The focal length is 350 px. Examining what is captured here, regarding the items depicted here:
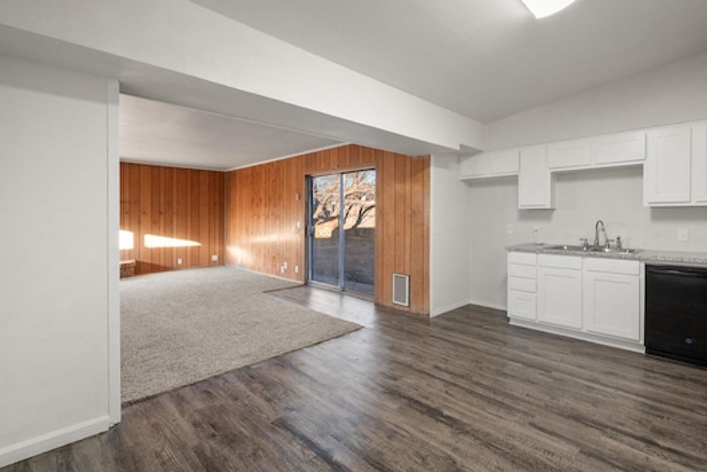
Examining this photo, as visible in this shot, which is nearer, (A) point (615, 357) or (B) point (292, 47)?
(B) point (292, 47)

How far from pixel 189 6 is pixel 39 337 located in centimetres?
211

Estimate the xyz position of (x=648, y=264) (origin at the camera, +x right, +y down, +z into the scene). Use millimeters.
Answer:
(2783, 259, 3155)

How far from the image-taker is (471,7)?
232 centimetres

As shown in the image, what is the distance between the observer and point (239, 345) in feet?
12.0

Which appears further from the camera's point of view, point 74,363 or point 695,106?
point 695,106

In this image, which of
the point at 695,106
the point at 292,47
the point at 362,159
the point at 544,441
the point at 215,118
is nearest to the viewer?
the point at 544,441

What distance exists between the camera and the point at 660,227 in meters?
3.54

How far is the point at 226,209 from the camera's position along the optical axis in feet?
30.8

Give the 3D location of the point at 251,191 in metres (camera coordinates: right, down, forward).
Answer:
(-2.41, -1.08, 8.38)

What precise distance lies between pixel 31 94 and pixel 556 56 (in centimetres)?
386

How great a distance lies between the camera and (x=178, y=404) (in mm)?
2599

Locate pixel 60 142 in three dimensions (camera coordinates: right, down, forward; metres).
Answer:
(-1.69, -0.55, 2.06)

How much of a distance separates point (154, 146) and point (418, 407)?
617 cm

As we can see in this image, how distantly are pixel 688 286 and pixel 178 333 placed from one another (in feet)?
16.6

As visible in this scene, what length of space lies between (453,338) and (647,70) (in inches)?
136

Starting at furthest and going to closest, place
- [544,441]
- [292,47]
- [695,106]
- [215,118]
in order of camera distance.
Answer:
[215,118] > [695,106] > [292,47] > [544,441]

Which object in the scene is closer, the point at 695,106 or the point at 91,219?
the point at 91,219

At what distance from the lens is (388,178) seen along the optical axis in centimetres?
511

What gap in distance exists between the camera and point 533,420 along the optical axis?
7.45ft

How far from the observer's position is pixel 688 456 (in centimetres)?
190

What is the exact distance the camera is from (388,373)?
2970 mm

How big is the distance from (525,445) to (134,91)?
3.36 meters
